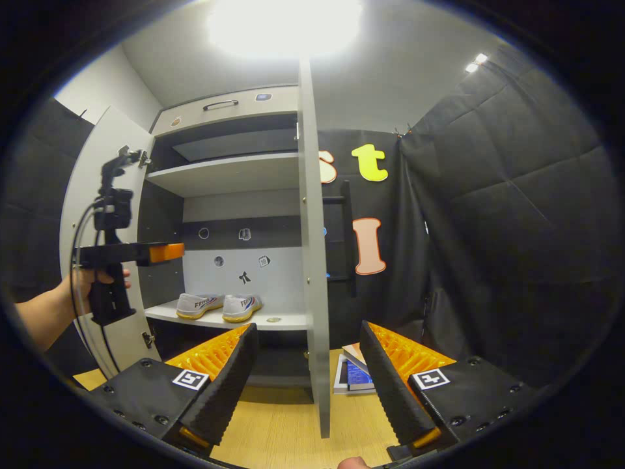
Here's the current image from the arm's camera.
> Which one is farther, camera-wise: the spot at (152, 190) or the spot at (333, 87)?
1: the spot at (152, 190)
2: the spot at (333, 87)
2: the spot at (333, 87)
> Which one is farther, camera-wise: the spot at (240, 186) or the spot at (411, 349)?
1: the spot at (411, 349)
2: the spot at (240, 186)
2: the spot at (240, 186)
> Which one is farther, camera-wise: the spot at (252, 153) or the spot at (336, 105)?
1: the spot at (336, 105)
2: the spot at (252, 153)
1: the spot at (336, 105)
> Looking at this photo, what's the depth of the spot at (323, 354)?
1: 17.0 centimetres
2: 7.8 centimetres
1: 17.0 centimetres
